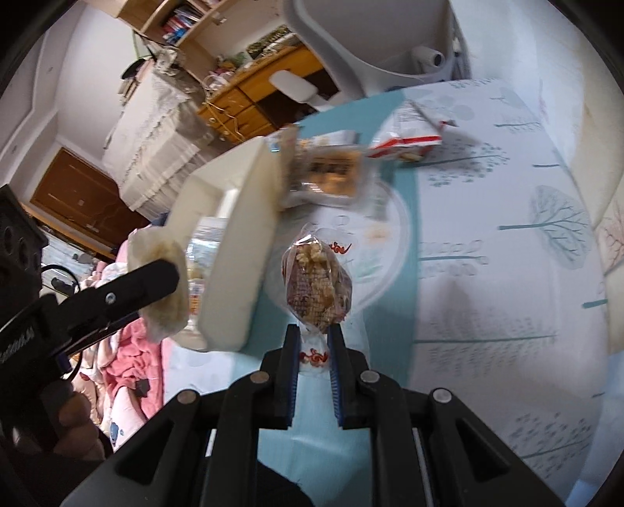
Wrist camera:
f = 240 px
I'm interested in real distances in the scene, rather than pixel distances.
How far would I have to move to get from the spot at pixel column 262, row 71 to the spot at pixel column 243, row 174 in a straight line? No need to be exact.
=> approximately 87 centimetres
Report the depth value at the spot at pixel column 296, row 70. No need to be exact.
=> approximately 83 centimetres
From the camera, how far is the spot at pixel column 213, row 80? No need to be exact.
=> approximately 107 centimetres
